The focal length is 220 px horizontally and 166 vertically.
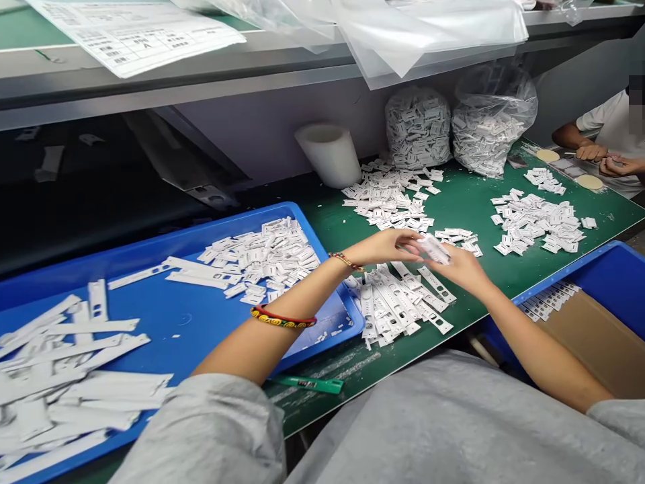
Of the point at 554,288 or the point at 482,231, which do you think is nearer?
the point at 482,231

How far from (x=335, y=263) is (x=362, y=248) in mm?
43

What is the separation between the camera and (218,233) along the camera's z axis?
0.644m

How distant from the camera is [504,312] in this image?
0.771 feet

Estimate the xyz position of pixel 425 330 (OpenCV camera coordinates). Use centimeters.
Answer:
(17.3, 21.6, 36.6)

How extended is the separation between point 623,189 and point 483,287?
3.232 feet

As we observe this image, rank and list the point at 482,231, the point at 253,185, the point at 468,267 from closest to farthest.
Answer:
the point at 468,267 < the point at 482,231 < the point at 253,185

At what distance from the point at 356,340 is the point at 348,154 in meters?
0.519

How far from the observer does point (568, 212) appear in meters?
0.351

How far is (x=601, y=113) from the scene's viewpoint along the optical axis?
425 millimetres

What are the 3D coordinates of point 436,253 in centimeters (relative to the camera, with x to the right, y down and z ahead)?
(16.6, 2.5, 30.9)

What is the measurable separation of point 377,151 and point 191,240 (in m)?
0.545

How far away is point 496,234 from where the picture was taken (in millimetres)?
413

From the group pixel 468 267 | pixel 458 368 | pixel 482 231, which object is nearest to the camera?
pixel 468 267

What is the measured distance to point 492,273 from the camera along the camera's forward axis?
37.4cm

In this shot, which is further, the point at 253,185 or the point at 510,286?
the point at 253,185

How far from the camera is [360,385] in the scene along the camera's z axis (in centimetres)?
37.1

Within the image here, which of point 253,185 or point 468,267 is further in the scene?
point 253,185

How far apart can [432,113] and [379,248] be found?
1.395 ft

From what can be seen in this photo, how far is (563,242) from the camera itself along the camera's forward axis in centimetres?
34.1

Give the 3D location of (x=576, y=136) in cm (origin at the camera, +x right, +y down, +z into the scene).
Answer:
(87.8, -52.8, 50.7)

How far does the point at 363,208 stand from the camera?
0.555 metres

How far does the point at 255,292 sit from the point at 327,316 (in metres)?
0.157
